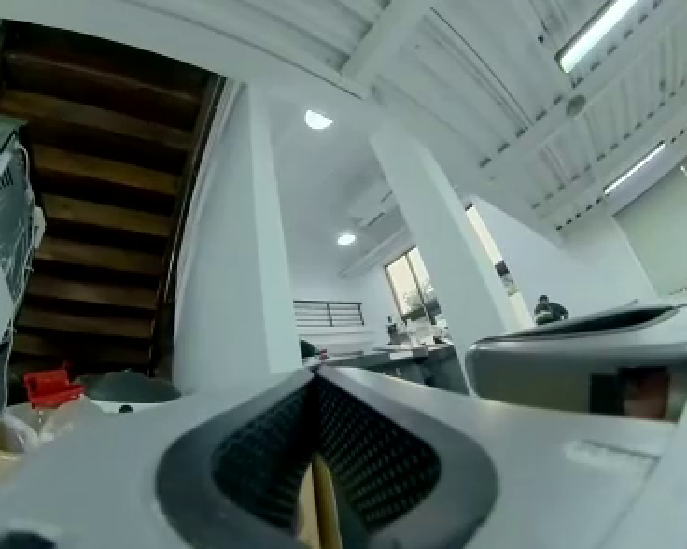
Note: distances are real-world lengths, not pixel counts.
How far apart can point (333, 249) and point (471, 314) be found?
236.80 inches

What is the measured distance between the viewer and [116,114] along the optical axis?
105.0 centimetres

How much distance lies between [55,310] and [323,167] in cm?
416.0

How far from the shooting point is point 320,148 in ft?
13.556

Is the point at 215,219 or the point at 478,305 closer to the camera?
the point at 478,305

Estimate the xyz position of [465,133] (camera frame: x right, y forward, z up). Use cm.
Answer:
(107.2, 216.1, 116.4)

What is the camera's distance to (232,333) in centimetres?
87.5

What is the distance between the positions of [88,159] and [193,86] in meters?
0.714

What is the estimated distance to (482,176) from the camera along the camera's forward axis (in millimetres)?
2601

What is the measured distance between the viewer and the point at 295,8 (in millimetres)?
1046

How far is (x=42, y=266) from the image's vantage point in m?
1.159

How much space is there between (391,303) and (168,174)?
6.804 m

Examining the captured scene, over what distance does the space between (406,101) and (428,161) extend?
682 mm

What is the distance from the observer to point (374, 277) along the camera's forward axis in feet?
25.713

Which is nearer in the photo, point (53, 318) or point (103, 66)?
point (103, 66)

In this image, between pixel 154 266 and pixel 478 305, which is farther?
pixel 154 266

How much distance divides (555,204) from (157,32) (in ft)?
16.028

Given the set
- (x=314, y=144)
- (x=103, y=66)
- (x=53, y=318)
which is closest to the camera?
(x=103, y=66)

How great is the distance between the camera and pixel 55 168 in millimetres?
942

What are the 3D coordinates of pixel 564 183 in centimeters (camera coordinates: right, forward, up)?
(314.4, 338.6, 115.7)

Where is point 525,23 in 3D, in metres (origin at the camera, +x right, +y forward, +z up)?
(1.296, 1.307, 1.602)

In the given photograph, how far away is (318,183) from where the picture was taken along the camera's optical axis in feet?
15.908

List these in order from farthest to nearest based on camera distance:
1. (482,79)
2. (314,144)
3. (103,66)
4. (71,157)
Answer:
(314,144) → (482,79) → (71,157) → (103,66)
